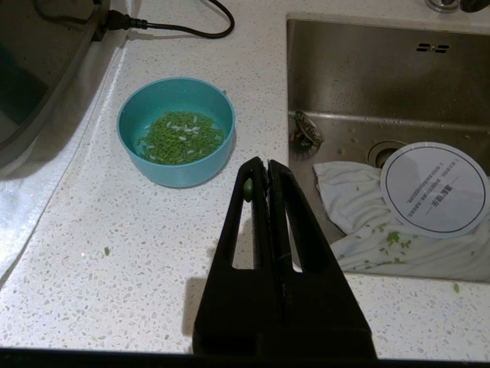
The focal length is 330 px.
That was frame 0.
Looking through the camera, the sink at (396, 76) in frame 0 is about 59 cm away.
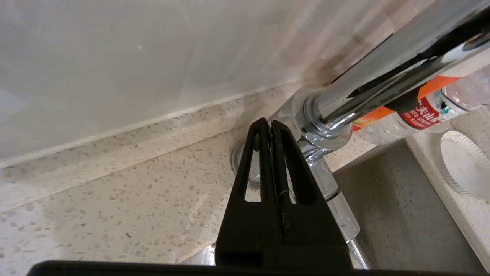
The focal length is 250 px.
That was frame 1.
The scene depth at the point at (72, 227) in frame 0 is 31 cm.
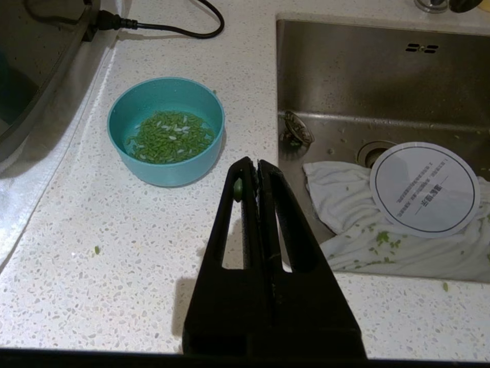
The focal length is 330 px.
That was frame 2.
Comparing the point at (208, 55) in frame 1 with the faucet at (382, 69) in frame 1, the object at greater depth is the point at (208, 55) in frame 1.
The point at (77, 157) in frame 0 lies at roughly 35 cm from the camera.
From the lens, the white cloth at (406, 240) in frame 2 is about 56 cm away.
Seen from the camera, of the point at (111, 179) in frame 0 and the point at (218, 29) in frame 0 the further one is the point at (218, 29) in frame 0.
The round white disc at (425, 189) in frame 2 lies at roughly 59 cm from the camera.
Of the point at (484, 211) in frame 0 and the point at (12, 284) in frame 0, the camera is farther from the point at (484, 211) in frame 0.
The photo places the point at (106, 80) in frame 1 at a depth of 12 cm.
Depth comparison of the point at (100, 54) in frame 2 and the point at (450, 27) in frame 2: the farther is the point at (450, 27) in frame 2.
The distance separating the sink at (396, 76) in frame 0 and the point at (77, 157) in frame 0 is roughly 54 cm.
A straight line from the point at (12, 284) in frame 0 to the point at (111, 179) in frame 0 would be 13 cm long.
